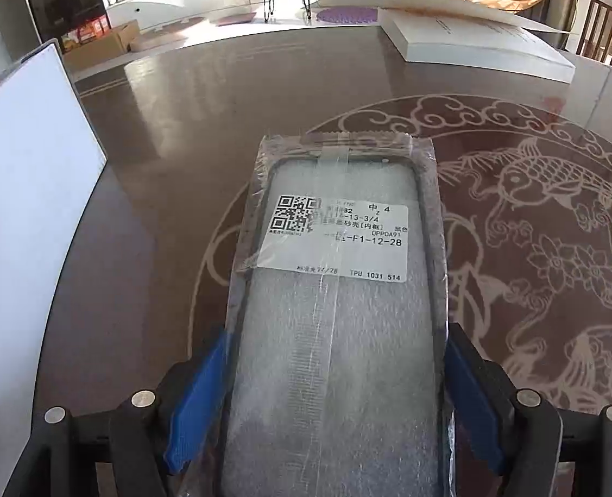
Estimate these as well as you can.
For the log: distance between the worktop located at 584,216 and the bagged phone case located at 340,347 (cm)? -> approximately 16.0 cm
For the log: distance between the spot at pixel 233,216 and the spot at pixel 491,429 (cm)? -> approximately 13.9 cm
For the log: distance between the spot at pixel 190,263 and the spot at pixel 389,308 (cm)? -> approximately 8.9 cm
